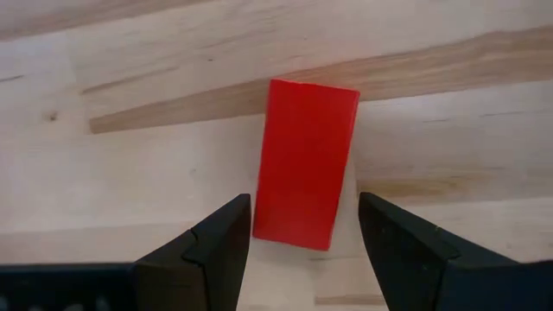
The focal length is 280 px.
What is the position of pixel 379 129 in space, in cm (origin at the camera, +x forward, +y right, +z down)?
(11.2, 3.9, -1.1)

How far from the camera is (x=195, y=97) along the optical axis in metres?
0.119

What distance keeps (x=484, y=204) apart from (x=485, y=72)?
0.052 metres

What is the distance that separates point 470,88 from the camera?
10.5 cm

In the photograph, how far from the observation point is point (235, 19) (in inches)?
4.33

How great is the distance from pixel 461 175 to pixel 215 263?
10.1 cm

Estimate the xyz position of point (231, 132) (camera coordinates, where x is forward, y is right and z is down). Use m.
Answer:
(0.120, -0.022, -0.010)

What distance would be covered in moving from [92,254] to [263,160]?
4.42 inches

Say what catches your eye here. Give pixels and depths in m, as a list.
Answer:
- red bar block (304,162): 0.101 m

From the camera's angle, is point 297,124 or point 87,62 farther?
point 87,62

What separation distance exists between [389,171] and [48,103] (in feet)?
0.512

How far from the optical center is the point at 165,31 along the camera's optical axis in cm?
11.4

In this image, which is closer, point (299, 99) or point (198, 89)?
point (299, 99)

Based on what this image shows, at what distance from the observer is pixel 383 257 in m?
0.085

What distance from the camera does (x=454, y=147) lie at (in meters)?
0.110

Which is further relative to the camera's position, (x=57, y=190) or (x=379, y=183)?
(x=57, y=190)

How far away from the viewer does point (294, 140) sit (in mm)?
100

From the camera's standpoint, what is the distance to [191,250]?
6.3 cm
